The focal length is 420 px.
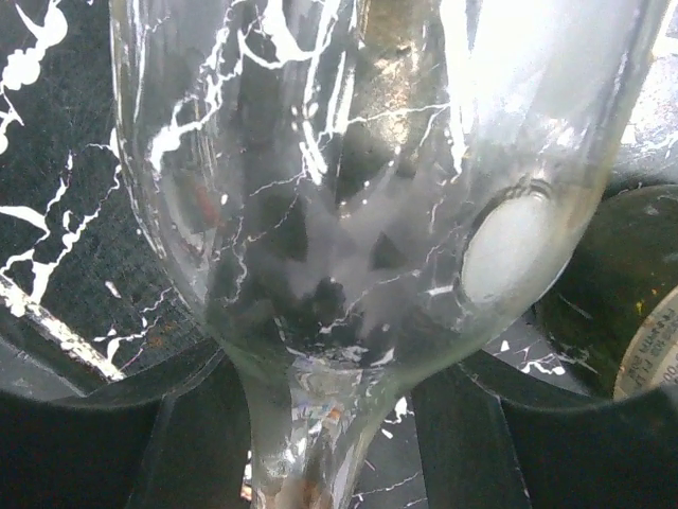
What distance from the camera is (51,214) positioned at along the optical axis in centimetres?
13.9

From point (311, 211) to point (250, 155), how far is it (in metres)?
0.017

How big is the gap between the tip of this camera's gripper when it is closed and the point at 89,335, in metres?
0.095

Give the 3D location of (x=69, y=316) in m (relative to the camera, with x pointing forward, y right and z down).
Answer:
(0.155, -0.102, 0.022)

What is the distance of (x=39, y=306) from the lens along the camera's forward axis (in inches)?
6.26

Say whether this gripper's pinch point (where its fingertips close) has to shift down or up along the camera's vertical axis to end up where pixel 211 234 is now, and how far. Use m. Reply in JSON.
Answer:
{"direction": "up", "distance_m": 0.025}

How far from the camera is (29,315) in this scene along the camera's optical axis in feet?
0.536

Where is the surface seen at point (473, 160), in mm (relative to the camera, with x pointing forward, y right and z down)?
(88, 28, -21)

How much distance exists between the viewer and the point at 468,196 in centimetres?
8.9

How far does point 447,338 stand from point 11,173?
0.145 meters

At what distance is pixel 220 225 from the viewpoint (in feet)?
0.288

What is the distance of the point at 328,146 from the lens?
81 millimetres

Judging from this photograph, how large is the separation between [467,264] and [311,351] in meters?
0.040

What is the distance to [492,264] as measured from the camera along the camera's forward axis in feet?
0.317

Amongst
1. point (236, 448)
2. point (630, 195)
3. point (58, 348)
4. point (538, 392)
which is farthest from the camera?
point (58, 348)

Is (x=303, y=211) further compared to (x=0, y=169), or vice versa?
(x=0, y=169)

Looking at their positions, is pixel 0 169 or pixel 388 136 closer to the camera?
pixel 388 136

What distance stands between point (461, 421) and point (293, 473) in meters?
0.062

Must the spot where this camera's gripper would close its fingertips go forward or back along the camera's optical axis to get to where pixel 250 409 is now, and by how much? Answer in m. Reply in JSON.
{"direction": "back", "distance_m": 0.030}

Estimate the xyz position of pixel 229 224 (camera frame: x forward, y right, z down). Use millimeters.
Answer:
(87, -23, -7)

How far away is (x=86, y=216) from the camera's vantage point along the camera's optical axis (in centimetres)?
14.0

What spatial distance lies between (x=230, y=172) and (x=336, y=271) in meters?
0.030

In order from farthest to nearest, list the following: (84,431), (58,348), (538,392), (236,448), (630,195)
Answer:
1. (58,348)
2. (630,195)
3. (236,448)
4. (538,392)
5. (84,431)

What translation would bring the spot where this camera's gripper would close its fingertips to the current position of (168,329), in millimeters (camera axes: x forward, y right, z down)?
(8, -63, 7)

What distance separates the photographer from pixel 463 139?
0.086m

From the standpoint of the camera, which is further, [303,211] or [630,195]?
[630,195]
